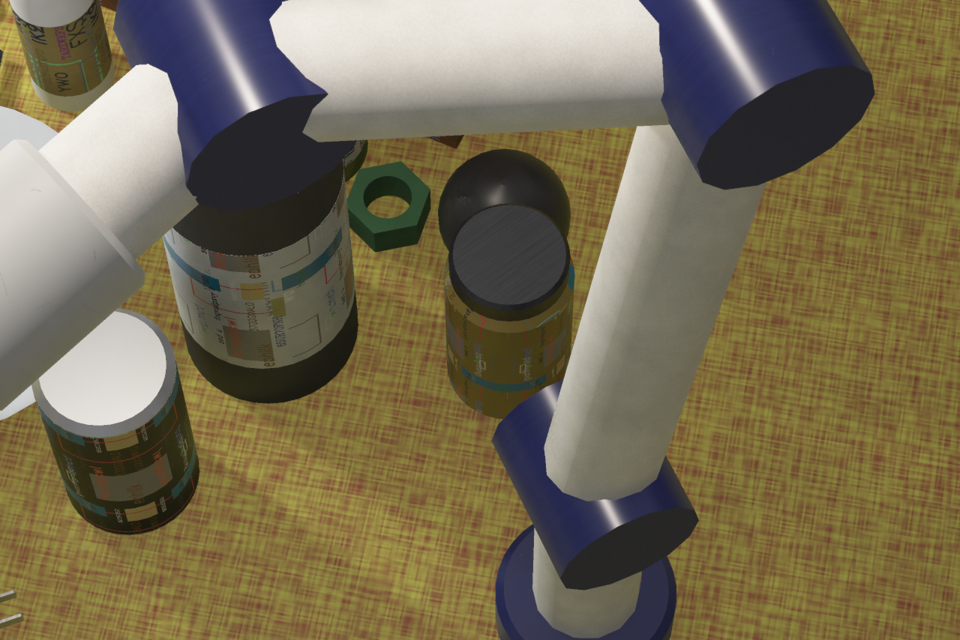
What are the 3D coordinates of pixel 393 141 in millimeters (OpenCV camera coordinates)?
(-45, -94, 1477)

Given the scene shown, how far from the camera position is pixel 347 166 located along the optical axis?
4.770ft

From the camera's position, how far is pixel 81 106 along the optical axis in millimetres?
1483

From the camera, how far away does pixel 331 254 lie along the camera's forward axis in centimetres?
131.2

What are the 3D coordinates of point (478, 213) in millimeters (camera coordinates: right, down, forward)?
(-1, -50, 1318)

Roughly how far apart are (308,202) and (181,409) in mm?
126

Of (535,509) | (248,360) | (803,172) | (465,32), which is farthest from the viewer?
(803,172)

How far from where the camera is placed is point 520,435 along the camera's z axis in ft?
3.936

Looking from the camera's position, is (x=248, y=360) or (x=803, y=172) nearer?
(x=248, y=360)

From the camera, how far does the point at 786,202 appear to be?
4.786ft

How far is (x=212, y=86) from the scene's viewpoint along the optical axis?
95.0cm

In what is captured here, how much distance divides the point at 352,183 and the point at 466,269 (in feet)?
0.583

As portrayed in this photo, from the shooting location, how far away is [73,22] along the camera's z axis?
141.6 centimetres

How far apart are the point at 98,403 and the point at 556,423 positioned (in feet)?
0.762

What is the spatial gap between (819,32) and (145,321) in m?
0.476

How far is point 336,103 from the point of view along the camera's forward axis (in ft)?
3.130

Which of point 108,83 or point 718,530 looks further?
point 108,83
